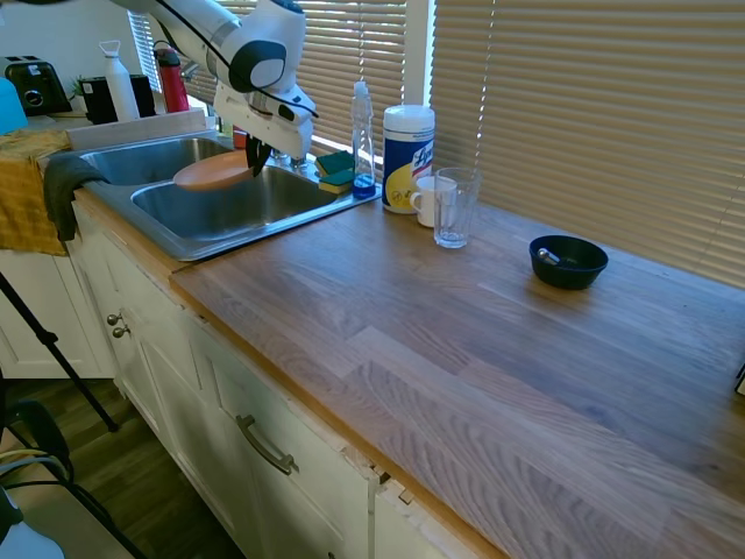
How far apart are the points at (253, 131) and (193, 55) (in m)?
0.191
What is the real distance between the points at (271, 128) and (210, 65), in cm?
17.8
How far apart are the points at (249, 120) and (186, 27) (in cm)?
20.4
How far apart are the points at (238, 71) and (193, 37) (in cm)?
8.5
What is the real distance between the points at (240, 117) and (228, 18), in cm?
21.0
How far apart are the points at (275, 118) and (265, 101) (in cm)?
3.5
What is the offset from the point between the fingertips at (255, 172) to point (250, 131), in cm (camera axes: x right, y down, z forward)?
1.3, -6.0, -8.6
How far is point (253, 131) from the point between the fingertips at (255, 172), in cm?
10.8
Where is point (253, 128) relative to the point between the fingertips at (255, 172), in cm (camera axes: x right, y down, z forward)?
1.9, -6.3, -9.2
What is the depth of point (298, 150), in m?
0.855
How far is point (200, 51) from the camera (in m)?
0.681
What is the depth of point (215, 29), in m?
0.664
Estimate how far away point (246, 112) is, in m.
0.853
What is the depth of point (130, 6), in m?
0.493
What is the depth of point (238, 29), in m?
0.663
